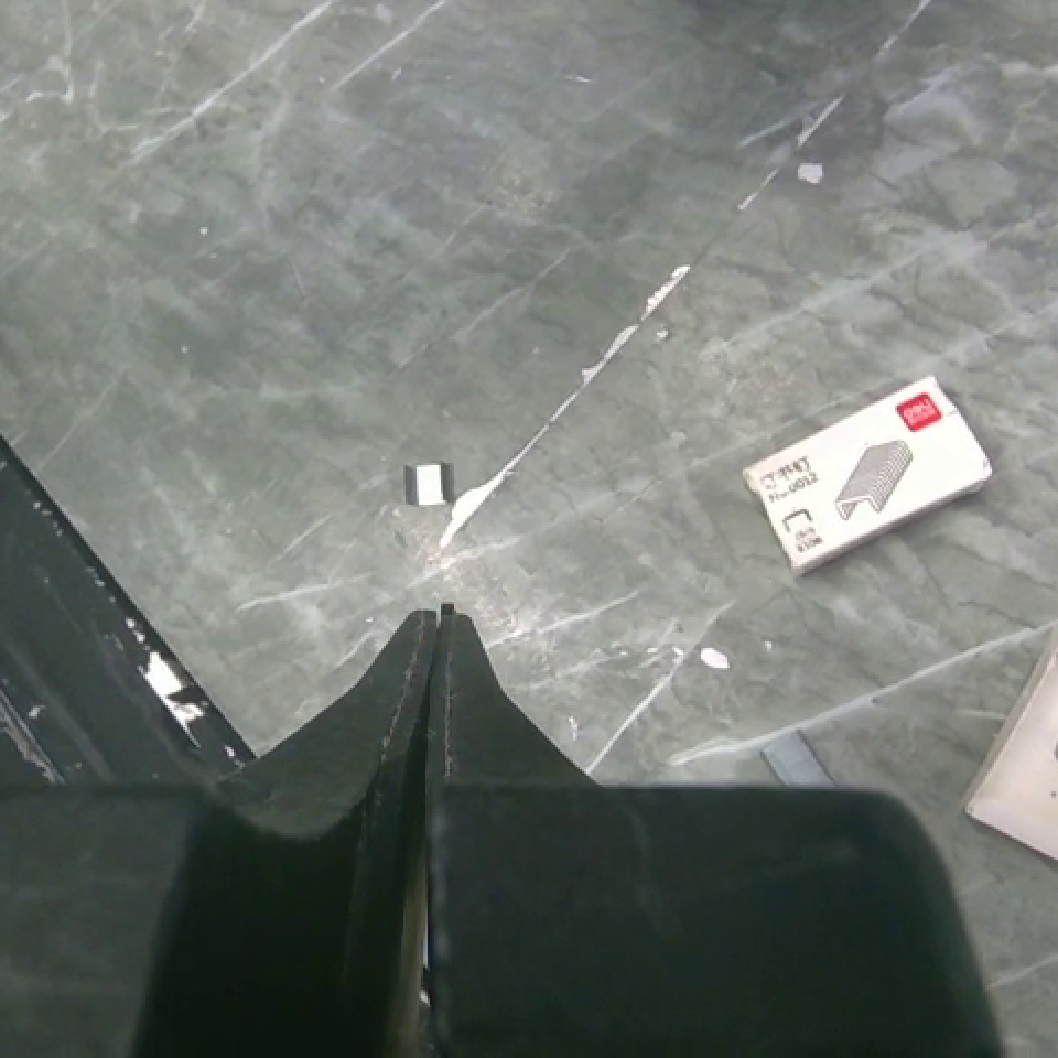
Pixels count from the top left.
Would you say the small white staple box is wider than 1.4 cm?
yes

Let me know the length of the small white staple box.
5 cm

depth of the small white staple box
22 cm

